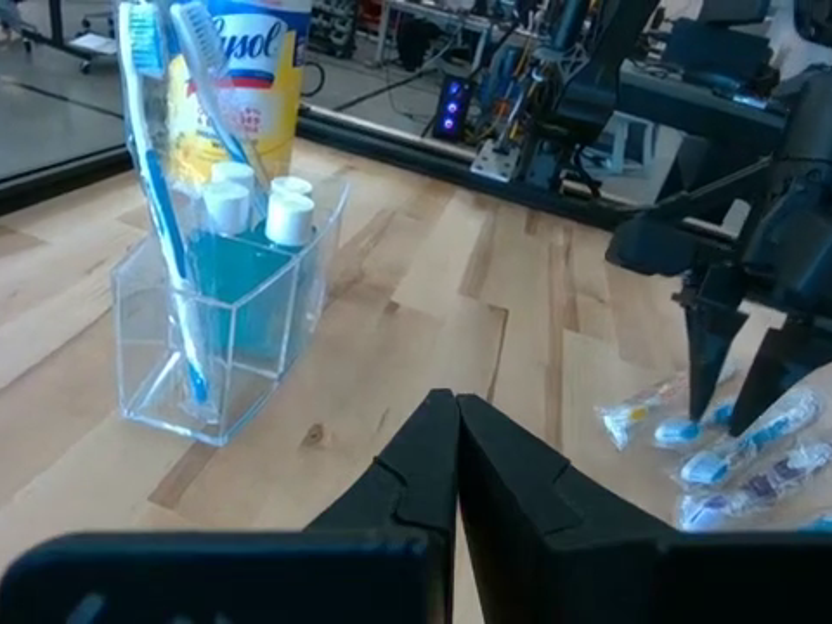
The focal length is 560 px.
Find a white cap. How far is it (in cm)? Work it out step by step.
Location: (288, 226)
Edges: (286, 244), (293, 194)
Span in pixels = sqrt((293 - 286)^2 + (244 - 194)^2) = 50 px
Physical span ≈ 2.5 cm
Distance = focal length * physical span / span in pixels = 560 * 2.5 / 50 = 28.0 cm
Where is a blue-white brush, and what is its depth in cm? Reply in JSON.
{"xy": [143, 52], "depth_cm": 24.6}
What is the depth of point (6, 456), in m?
0.231
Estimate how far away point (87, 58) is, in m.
3.835
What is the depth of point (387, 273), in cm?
45.3
